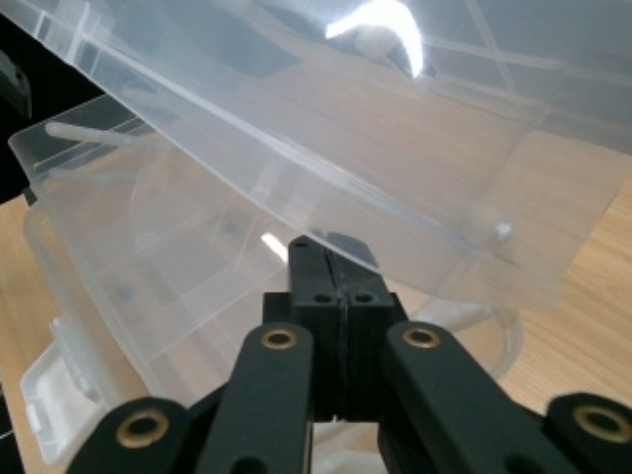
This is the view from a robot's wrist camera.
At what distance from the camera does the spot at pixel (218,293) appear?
It's roughly 36 cm from the lens.
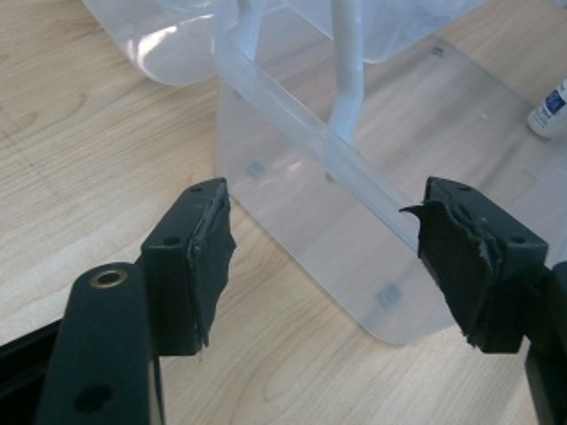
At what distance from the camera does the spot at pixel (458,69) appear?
It's roughly 37 cm from the lens.
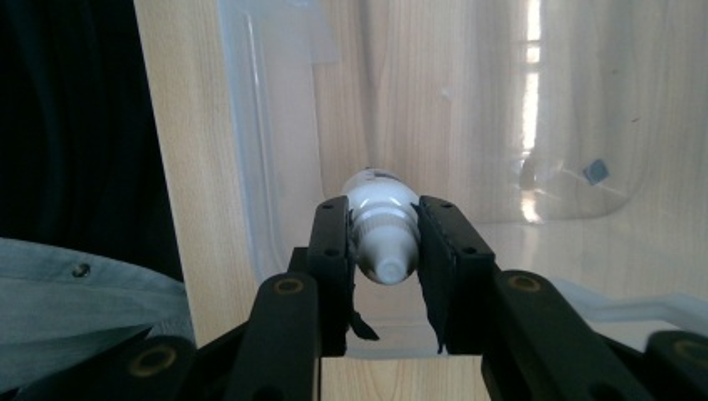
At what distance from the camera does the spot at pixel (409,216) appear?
It's roughly 10 cm from the lens.
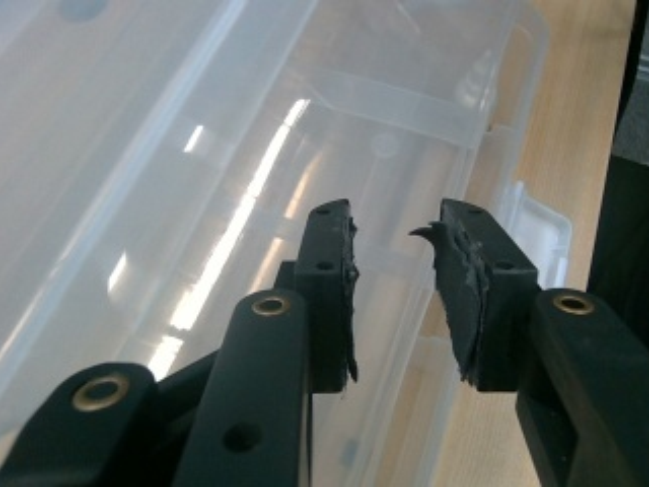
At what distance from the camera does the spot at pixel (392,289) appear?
It's roughly 31 cm from the lens.
